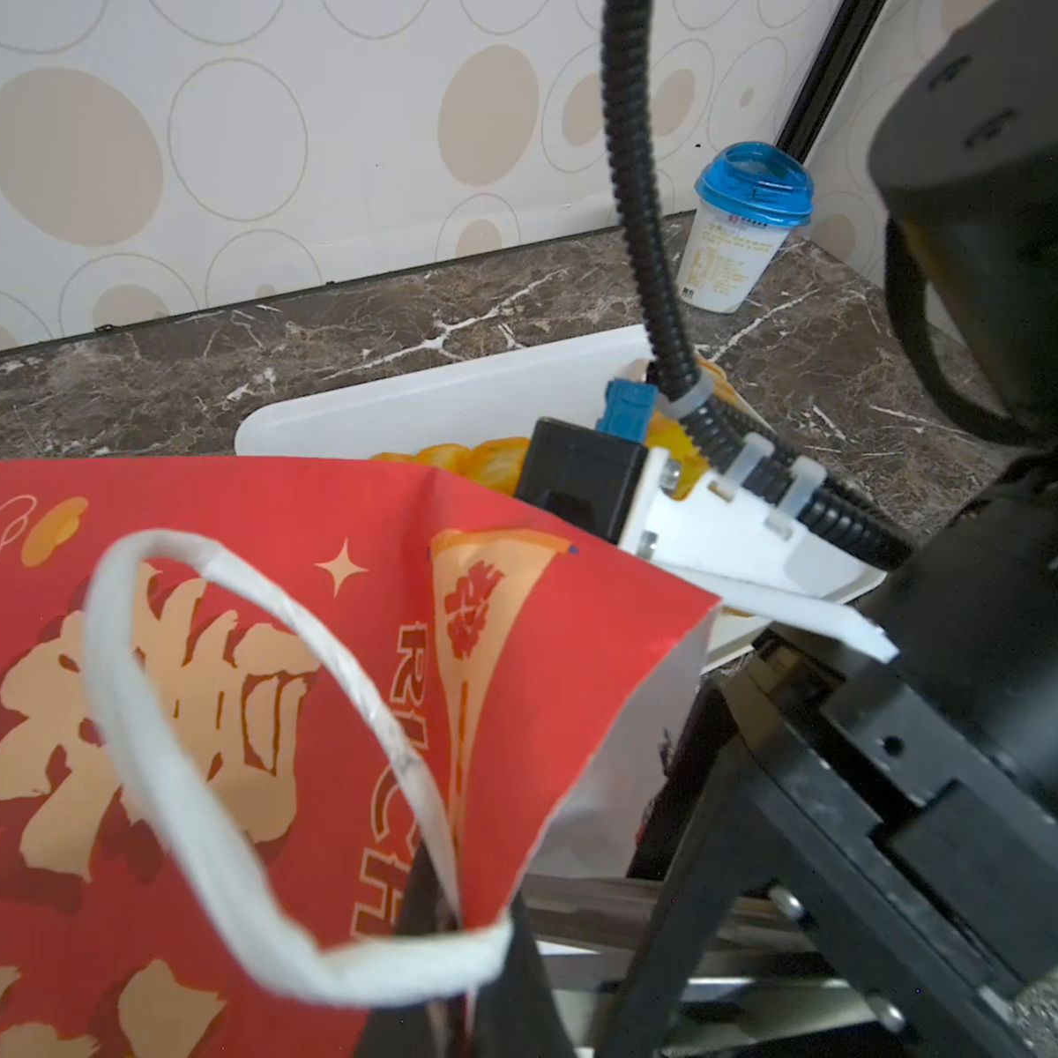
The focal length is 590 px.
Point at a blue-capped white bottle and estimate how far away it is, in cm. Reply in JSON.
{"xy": [757, 185], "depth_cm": 49.0}
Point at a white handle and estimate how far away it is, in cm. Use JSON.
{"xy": [387, 972], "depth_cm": 6.5}
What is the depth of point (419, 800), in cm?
8.7
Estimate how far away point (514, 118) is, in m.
0.547
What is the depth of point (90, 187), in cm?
42.2
